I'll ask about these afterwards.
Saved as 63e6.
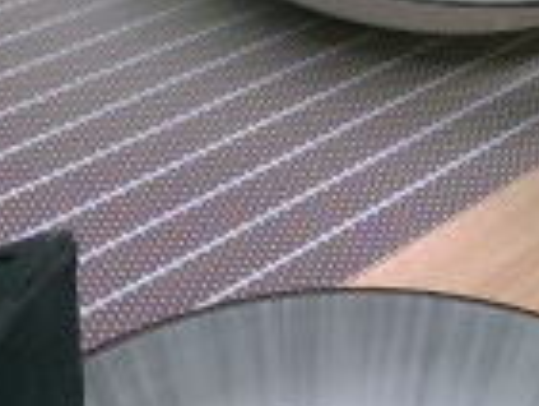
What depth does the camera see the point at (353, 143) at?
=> 22.0 centimetres
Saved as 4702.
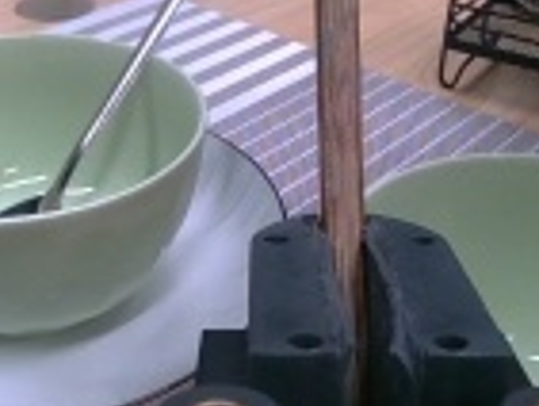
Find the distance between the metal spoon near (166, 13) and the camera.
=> 30.1 centimetres
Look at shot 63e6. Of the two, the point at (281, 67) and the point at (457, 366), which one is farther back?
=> the point at (281, 67)
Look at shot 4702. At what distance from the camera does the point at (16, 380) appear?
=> 25.6 centimetres
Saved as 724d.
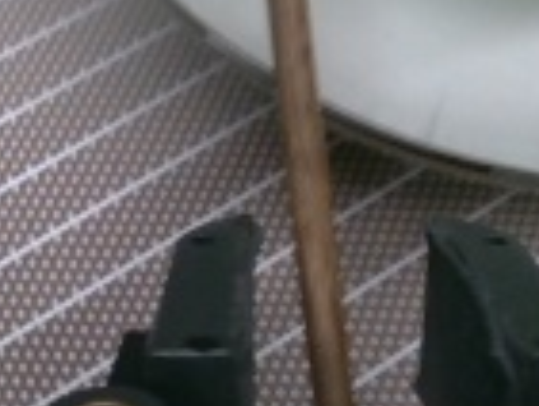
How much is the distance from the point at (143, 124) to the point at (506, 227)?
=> 6.8 centimetres
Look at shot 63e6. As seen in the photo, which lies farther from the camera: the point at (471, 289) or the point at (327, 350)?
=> the point at (471, 289)
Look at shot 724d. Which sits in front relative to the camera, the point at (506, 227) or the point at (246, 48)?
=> the point at (246, 48)
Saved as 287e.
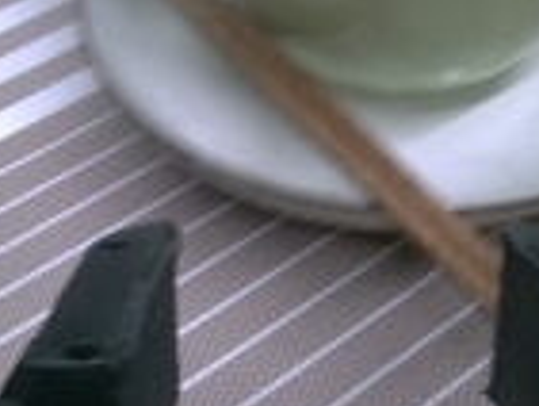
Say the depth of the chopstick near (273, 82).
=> 20.7 centimetres
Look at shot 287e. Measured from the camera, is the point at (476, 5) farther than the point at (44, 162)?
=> no
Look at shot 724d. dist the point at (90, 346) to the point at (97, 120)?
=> 4.3 centimetres
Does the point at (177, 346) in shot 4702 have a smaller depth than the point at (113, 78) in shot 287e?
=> no
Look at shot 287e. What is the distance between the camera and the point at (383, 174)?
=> 18.7 centimetres
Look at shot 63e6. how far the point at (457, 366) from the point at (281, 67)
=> 11.6 centimetres
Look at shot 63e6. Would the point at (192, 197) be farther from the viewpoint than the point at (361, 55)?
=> no
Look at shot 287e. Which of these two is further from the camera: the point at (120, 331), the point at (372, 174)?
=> the point at (372, 174)
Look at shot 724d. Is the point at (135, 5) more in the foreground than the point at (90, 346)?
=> no
